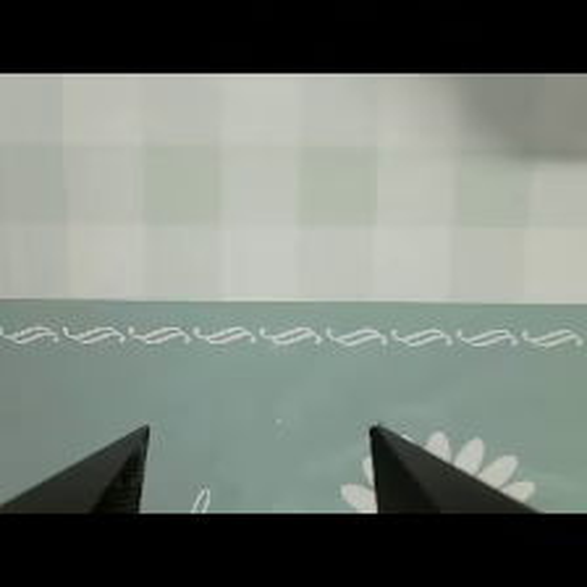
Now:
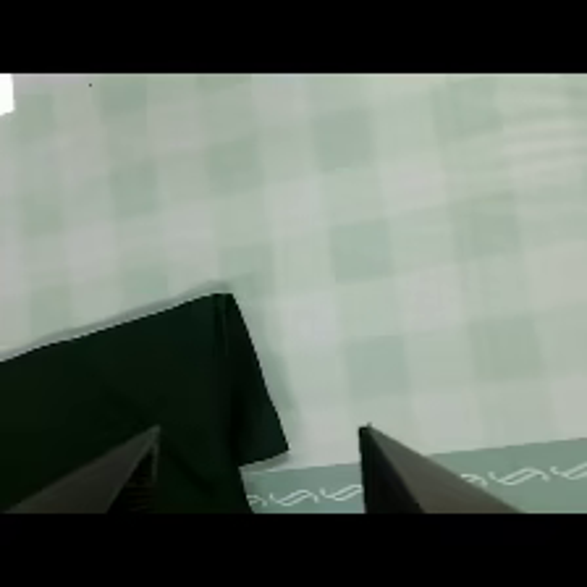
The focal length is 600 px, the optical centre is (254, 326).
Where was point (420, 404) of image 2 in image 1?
[509, 253]
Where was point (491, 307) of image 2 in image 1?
out of view
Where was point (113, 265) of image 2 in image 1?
out of view
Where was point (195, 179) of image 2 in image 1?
out of view
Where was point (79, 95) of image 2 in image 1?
out of view
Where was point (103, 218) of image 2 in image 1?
out of view
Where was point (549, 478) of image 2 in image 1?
out of view
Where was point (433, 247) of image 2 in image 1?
out of view
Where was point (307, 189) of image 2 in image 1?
out of view
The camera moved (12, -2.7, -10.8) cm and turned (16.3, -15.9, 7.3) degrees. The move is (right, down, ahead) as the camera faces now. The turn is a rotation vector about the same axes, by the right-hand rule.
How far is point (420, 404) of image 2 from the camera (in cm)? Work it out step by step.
Same point in image 1: (509, 253)
Lens distortion: small
Without the rotation = (509, 253) rotated by (-16.3, 15.9, -7.3) degrees = (735, 378)
Parallax in x = 735 − 420 = 315 px
Pixels from centre = 735 − 254 = 481 px
Depth = (focal length × move right − pixels from centre × move ahead) / parallax = (600 × 12 − 481 × (-10.8)) / 315 = (7200 − (-5194.8)) / 315 = 12394.8 / 315 = 39.3 cm
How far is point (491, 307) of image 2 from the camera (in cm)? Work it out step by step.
Same point in image 1: out of view, so can't triangulate
Estimated depth ≈ 38.5 cm
